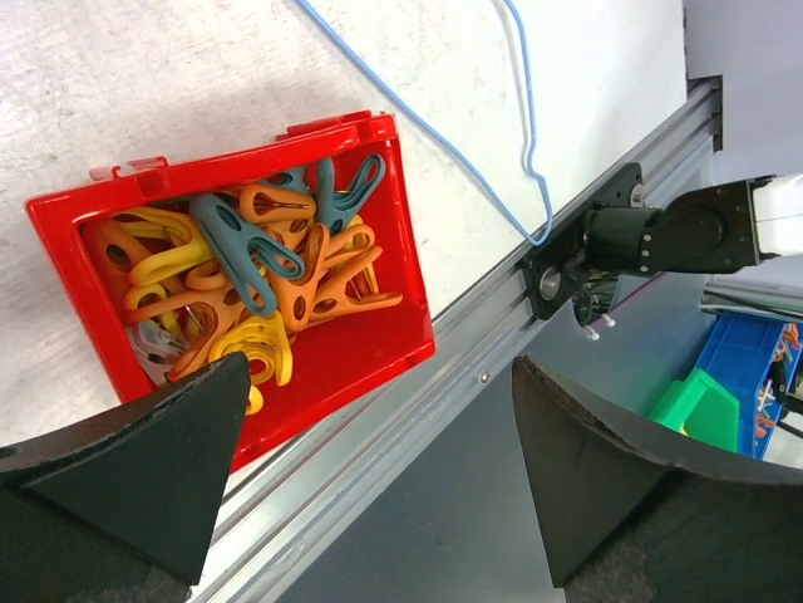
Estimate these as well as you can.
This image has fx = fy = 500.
The yellow clip @ (173, 226) within 30 centimetres of the fingers' ends? Write 1 for yes and 0 for no.
1

